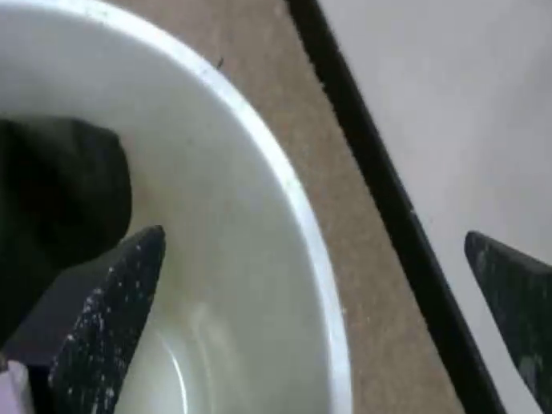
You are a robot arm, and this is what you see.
Operator: Quick one: depth of the surface at (271,100)?
Robot: About 0.546 meters
Operator: What distance separates the surface at (312,68) from the camera?
Robot: About 0.583 meters
Operator: When you look at this photo, can you tell me which of the two, the surface at (436,143) or the surface at (302,136), is positioned farther away from the camera that took it?
Robot: The surface at (302,136)
